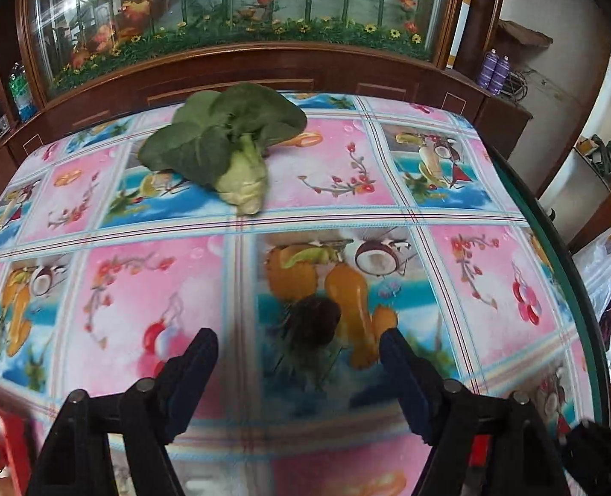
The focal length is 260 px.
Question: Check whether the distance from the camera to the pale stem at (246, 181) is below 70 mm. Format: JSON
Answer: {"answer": false}

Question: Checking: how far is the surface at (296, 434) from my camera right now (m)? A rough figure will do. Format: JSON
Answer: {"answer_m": 0.11}

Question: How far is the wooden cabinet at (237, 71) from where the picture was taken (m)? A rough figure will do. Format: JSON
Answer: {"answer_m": 0.79}

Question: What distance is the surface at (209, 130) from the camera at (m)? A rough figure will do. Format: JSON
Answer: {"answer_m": 0.17}

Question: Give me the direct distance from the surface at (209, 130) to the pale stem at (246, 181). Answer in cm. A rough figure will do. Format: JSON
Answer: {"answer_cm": 5}

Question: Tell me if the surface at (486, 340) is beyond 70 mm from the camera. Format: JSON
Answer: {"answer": true}

